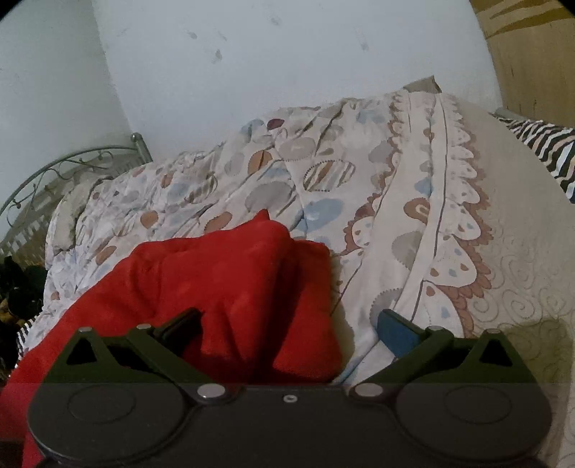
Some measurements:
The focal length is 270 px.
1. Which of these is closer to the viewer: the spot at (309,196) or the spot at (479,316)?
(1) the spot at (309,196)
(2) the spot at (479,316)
2
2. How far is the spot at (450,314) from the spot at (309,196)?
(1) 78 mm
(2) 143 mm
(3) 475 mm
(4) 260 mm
4
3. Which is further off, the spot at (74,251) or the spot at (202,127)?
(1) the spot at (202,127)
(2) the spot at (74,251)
1
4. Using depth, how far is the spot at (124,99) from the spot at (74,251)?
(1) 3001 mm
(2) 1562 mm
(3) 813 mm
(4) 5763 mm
2
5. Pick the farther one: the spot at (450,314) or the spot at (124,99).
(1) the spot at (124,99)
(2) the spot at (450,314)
1
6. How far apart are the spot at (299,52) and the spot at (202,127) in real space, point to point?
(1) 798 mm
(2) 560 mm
1
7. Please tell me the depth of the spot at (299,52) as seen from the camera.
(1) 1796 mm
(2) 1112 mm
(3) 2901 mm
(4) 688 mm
2
